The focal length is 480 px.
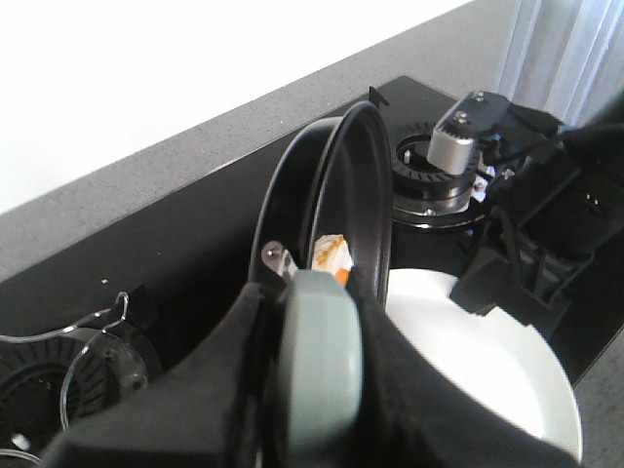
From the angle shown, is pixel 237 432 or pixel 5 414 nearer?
pixel 237 432

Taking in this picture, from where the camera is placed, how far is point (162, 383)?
0.071 meters

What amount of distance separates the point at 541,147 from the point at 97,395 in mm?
336

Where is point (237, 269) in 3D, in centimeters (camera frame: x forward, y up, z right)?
(45.7, -5.2, -7.1)

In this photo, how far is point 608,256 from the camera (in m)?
0.460

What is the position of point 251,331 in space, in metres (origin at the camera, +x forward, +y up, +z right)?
(0.093, -0.023, -0.012)

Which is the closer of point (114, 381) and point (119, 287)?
point (114, 381)

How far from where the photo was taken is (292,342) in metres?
0.086

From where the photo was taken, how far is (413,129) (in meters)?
0.561

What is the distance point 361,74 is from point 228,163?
26.7cm

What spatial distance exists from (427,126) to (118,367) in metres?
0.409

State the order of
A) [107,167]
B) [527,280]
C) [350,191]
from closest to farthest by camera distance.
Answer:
[350,191], [527,280], [107,167]

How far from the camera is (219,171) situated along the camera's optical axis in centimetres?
57.8

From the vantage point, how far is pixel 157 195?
0.550 metres

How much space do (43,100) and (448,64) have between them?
552 mm

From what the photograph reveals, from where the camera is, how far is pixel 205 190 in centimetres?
55.2

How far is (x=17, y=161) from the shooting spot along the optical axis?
0.509 metres

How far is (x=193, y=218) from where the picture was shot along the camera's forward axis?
516 mm

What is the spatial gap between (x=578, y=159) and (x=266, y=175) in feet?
1.172

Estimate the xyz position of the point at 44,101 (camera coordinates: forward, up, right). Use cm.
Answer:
(49.3, 11.4, -27.2)

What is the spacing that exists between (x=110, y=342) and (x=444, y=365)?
26.0 cm

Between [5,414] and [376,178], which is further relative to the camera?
[5,414]

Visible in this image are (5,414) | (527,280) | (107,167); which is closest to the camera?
(527,280)
